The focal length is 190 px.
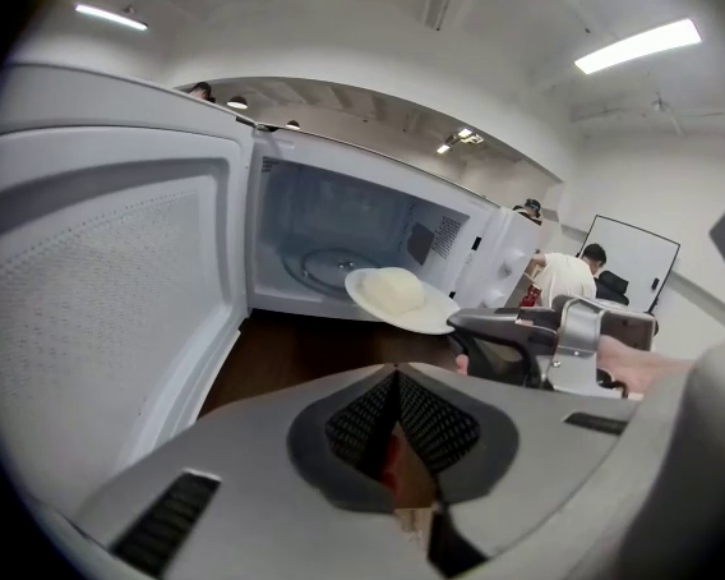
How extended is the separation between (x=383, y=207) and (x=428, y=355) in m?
0.364

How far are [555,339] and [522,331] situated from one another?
2.7cm

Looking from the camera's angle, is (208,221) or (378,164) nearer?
(208,221)

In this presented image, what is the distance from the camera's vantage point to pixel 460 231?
0.843 feet

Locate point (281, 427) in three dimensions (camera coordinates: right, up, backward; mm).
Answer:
(-28, -47, -57)

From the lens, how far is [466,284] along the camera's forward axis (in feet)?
0.932

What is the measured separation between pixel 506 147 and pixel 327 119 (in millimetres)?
3836

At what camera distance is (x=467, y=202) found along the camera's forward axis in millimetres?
224

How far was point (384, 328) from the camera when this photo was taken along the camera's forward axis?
1.088 ft

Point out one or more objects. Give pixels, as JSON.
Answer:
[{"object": "plate", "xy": [424, 320]}]

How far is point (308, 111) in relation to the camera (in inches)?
130.90

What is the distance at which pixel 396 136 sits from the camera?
354.4 centimetres

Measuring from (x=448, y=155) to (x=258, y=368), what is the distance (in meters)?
5.126

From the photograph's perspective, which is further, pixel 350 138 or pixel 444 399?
pixel 350 138

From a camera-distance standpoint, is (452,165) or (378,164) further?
(452,165)

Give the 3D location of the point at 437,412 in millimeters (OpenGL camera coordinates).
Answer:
(31, -54, -74)

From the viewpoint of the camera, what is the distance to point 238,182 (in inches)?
6.09

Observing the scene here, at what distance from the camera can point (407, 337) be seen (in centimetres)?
32.6
